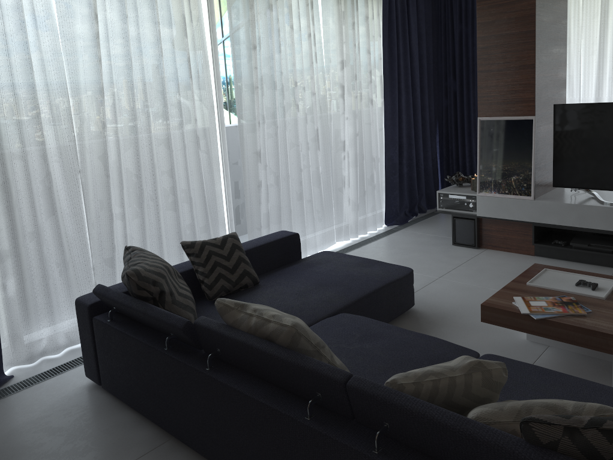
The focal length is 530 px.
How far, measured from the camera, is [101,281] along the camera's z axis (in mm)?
3577

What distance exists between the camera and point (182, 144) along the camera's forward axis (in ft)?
12.7

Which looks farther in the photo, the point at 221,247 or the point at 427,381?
the point at 221,247

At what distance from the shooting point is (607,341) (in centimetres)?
249

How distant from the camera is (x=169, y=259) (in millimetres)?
3971

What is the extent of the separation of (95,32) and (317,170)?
90.8 inches

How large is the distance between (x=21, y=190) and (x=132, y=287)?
3.81 ft

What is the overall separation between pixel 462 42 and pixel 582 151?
2.38 metres

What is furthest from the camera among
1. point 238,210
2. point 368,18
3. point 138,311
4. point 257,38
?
point 368,18

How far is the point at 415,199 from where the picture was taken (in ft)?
20.3

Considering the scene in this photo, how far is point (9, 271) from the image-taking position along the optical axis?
3.15 meters

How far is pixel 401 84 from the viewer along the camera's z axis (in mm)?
5736

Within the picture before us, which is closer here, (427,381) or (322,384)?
(427,381)

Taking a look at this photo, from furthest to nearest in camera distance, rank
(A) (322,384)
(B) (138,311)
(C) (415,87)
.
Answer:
(C) (415,87) → (B) (138,311) → (A) (322,384)

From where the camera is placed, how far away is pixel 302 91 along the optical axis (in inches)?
183

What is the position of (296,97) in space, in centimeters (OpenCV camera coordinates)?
(-8, -116, 455)

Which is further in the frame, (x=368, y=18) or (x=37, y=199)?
(x=368, y=18)

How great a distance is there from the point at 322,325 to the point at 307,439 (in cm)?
105

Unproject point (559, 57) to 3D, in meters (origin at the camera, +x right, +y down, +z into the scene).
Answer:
(2.26, -1.53, 4.62)

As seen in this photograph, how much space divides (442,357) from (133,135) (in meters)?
2.42

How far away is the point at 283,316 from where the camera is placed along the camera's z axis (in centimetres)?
205

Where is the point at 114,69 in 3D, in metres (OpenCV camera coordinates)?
(-1.28, -1.07, 3.46)

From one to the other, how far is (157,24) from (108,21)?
32cm
